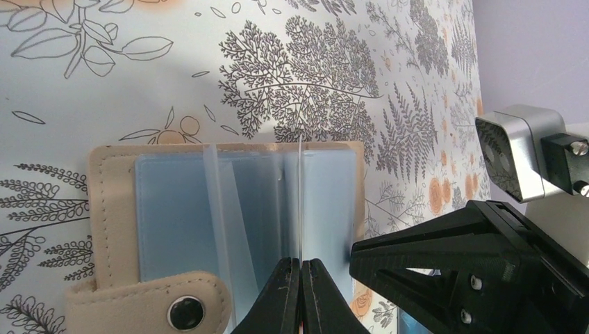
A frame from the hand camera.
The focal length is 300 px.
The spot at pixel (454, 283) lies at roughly 17.2cm from the camera.
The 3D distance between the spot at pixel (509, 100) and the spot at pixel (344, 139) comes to 55.2cm.
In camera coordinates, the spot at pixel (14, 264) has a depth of 8.2cm.
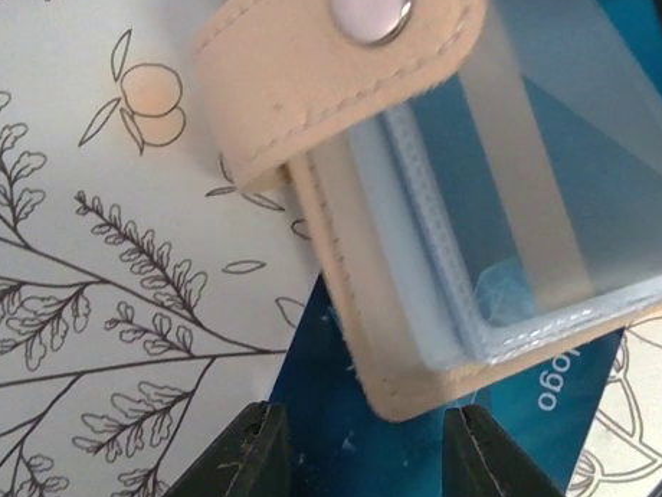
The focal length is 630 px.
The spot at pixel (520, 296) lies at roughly 9.2cm from the camera.
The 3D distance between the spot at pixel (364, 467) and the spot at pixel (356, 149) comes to 5.2cm.
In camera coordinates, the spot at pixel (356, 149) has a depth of 9.0cm.
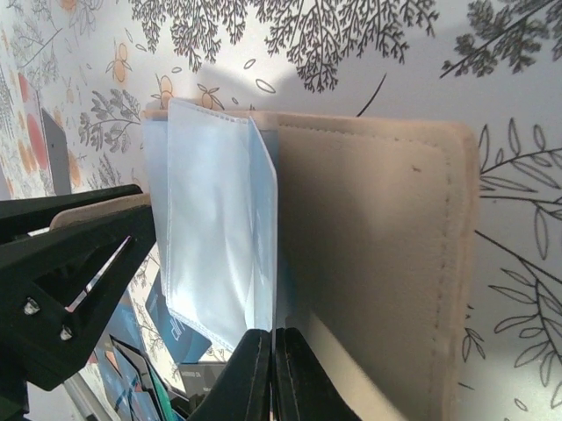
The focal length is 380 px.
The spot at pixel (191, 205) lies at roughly 15.1cm from the camera.
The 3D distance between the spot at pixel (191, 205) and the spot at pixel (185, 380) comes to 13.2cm.
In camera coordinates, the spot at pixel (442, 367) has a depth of 9.4cm.
